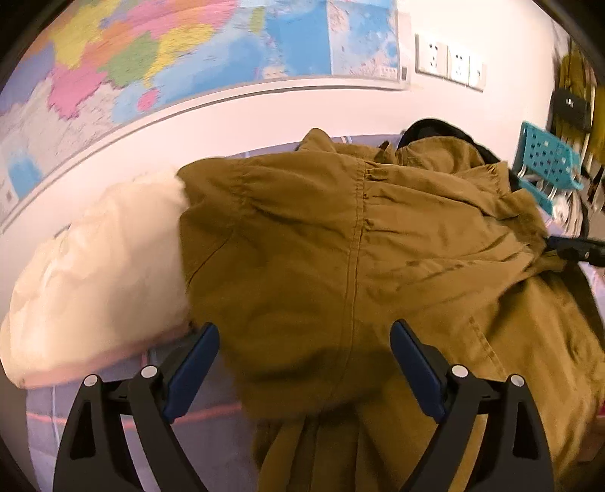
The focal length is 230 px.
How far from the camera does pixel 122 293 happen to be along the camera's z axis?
0.125 meters

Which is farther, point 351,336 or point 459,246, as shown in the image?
point 459,246

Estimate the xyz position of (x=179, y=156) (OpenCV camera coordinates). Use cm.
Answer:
(-16.9, -14.7, 26.7)

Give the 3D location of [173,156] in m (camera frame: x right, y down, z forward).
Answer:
(-0.176, -0.147, 0.263)

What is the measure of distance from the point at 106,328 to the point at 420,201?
26.5 cm

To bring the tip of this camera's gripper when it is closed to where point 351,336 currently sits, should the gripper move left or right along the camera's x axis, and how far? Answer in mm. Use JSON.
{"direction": "right", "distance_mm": 28}

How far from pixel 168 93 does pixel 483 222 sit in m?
0.398

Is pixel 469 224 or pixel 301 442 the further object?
pixel 469 224

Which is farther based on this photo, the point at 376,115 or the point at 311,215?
the point at 376,115

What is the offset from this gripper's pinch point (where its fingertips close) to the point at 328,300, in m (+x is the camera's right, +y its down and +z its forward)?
(0.016, -0.013, 0.001)

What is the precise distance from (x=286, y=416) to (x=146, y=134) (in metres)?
0.346

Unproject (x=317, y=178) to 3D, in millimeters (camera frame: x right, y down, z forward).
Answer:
(12, -60, 159)

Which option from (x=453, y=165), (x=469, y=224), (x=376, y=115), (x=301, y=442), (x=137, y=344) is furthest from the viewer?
(x=376, y=115)

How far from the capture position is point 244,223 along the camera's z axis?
153 mm

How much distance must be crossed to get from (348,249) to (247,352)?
0.089 m

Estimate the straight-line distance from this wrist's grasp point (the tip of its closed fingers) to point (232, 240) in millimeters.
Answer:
69

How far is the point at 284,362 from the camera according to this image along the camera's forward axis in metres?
0.112

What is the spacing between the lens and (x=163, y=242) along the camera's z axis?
146 millimetres

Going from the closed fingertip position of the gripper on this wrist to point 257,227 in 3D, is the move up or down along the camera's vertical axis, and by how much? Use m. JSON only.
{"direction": "up", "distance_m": 0.058}

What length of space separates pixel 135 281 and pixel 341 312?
137 mm

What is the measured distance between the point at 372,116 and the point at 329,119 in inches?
3.18

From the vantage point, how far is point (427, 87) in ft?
0.979

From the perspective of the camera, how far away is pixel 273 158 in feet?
0.519

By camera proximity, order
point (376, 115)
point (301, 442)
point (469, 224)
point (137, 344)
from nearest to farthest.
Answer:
point (301, 442) < point (137, 344) < point (469, 224) < point (376, 115)

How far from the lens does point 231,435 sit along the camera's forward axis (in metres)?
0.111

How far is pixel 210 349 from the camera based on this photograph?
91 millimetres

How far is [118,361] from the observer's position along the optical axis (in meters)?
0.136
